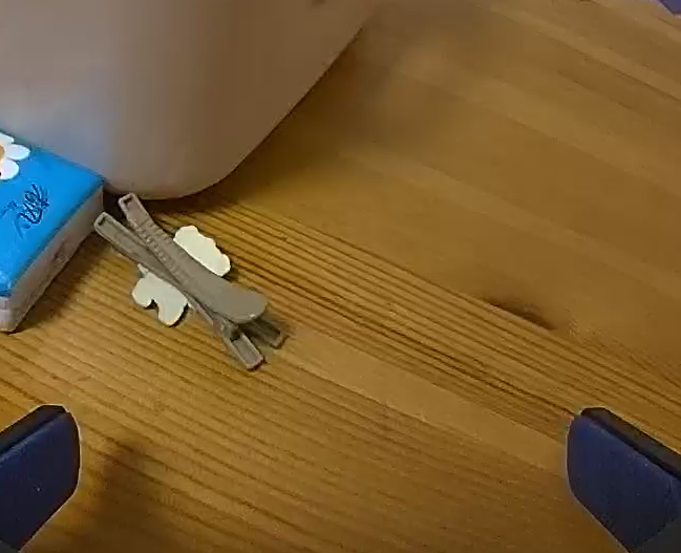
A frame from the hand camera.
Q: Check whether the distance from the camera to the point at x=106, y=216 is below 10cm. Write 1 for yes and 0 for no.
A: 0
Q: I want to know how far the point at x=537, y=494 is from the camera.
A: 20cm
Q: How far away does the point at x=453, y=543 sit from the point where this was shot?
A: 18cm
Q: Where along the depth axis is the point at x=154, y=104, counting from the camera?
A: 19cm
